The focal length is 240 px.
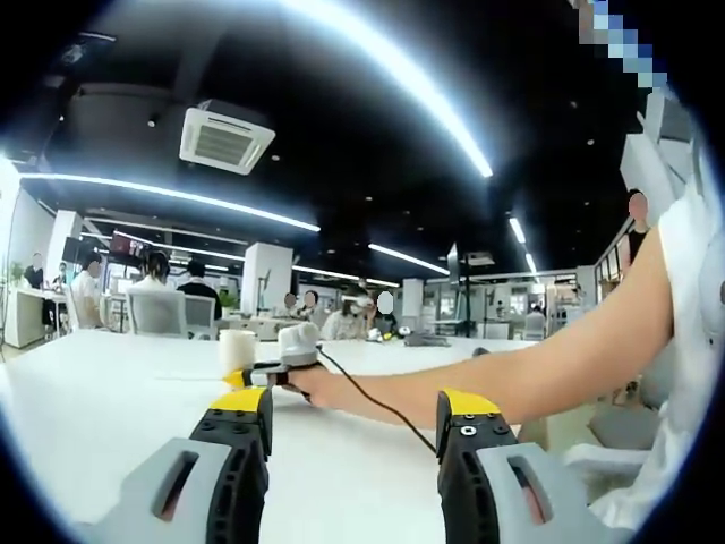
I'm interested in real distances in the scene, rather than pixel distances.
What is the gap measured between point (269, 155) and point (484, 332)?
458.4 centimetres

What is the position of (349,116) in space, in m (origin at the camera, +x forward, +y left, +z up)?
(1.949, 0.103, 1.652)

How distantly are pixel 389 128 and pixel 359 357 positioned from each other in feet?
7.338

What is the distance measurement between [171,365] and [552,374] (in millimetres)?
812

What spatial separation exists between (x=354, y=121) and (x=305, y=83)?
26.38 inches

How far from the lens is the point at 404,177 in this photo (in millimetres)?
2915

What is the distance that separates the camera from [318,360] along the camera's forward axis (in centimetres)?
42.6

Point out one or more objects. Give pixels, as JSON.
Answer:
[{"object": "dark cable", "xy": [363, 391]}, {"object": "table", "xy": [91, 397]}]

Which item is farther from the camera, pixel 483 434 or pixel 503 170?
pixel 503 170

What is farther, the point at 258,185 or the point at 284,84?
the point at 258,185

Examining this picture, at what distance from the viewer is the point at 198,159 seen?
1979 mm

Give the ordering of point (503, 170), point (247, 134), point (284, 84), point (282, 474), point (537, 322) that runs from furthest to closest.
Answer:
point (537, 322), point (503, 170), point (247, 134), point (284, 84), point (282, 474)

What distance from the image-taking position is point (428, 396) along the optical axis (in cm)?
27.3

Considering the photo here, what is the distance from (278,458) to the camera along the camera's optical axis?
0.229m

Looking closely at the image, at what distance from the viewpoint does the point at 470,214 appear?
3.619m

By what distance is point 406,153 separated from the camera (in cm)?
246.3

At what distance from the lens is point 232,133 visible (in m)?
1.723

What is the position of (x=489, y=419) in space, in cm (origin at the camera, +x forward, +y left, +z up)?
(7.1, -5.0, -5.2)
